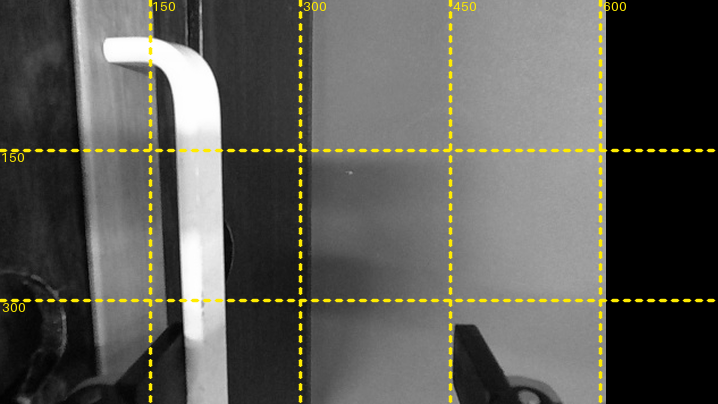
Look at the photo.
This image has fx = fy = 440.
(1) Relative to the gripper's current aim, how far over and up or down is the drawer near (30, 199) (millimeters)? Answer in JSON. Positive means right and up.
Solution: {"right_mm": -74, "up_mm": 61}
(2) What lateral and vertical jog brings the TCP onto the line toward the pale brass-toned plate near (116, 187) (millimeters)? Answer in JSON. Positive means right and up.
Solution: {"right_mm": -62, "up_mm": 62}
